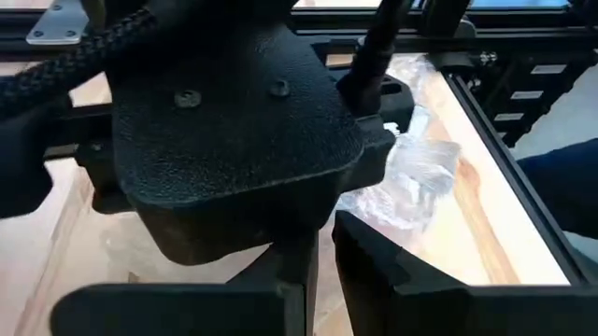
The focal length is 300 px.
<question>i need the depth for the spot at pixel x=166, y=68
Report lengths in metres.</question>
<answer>Somewhere near 0.075 metres.</answer>
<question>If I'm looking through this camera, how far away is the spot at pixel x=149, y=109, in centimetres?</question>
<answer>The depth is 6.9 centimetres.</answer>
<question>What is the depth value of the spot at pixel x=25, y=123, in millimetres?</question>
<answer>I'd say 91 millimetres.</answer>
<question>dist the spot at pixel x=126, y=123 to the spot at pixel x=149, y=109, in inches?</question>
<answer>I'd say 0.2 inches.</answer>
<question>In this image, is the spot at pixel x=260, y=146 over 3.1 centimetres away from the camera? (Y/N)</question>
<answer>Y</answer>
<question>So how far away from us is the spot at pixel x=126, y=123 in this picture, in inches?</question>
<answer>The depth is 2.7 inches.</answer>
